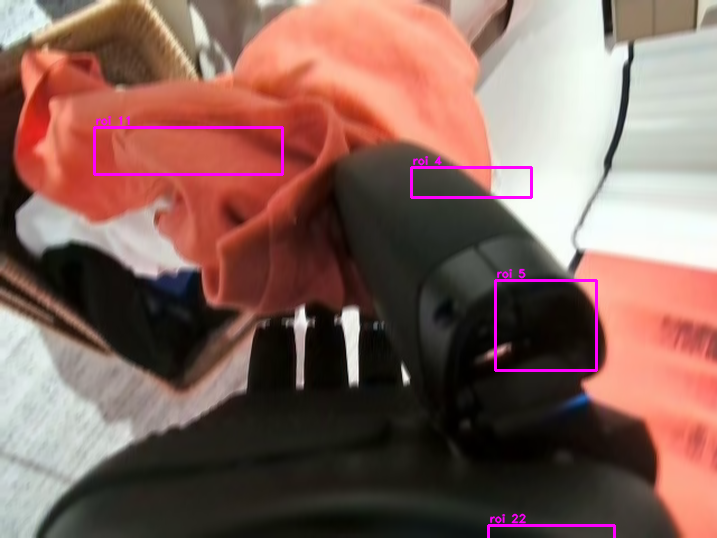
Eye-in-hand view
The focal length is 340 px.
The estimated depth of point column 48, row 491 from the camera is 68 cm.
